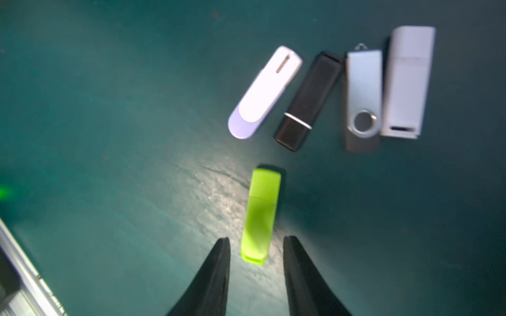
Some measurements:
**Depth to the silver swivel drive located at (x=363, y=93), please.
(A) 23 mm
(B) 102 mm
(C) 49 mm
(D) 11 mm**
B

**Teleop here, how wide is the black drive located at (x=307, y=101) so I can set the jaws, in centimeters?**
1.8 cm

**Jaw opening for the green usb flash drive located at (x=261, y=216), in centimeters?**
1.9 cm

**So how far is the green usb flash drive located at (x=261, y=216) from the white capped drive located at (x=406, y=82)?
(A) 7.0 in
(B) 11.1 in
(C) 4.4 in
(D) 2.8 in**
C

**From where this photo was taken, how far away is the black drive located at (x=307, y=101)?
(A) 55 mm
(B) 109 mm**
B

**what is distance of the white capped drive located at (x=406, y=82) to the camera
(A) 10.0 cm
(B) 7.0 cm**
A

